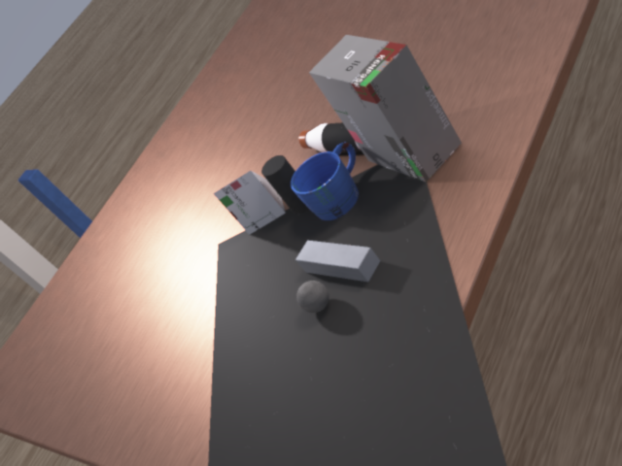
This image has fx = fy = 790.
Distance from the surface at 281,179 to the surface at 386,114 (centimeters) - 21.3 centimeters
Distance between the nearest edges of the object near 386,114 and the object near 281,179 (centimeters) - 10.0 centimeters
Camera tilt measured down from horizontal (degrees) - 36°
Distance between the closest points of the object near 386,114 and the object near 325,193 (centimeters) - 0.8 centimeters
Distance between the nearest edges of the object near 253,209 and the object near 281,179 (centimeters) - 1.2 centimeters
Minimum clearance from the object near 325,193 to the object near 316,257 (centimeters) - 5.8 centimeters
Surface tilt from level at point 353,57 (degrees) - 0°
